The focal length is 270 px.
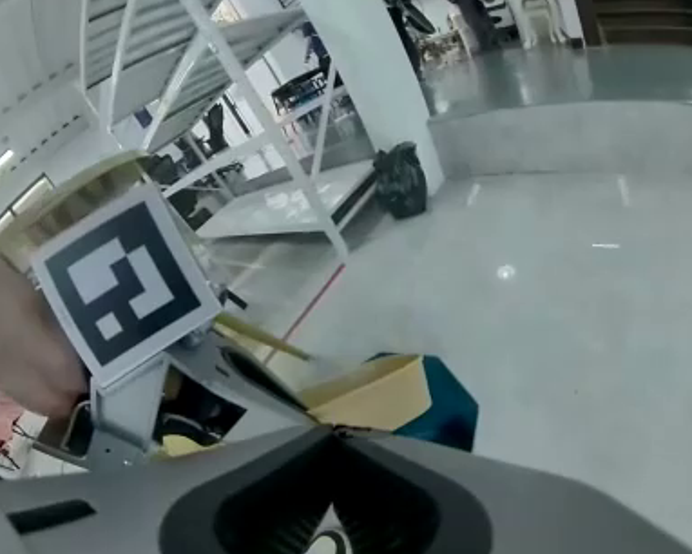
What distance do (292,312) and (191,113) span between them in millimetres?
1594

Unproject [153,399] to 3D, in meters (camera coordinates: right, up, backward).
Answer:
(-0.084, -0.053, -0.097)

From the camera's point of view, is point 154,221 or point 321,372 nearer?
point 154,221

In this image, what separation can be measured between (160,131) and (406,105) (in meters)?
1.50

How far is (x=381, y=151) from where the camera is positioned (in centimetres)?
114.8

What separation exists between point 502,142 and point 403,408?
1227 millimetres

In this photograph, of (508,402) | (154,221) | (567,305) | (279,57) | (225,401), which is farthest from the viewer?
(279,57)

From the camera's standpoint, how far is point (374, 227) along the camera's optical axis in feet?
4.20

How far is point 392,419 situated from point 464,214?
997mm

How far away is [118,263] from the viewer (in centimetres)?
8.7

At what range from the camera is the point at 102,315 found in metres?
0.08

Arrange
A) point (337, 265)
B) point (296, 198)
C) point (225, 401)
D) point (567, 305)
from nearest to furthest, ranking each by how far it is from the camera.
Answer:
point (225, 401) < point (567, 305) < point (337, 265) < point (296, 198)

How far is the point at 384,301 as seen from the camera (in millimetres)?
891

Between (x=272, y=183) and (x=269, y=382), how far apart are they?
230.1cm

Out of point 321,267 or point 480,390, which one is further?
point 321,267

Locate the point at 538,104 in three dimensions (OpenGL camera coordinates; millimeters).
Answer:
(756, 678, -846)

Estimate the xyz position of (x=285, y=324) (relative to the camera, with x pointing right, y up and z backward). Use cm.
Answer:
(-23.9, -19.0, -104.9)

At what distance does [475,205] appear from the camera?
105.0 cm

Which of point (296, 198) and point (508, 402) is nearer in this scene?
point (508, 402)

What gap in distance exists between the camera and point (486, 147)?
1.09 meters

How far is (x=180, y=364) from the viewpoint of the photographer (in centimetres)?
10.4

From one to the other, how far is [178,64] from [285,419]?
2604mm

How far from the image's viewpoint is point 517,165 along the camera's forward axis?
105.5 cm
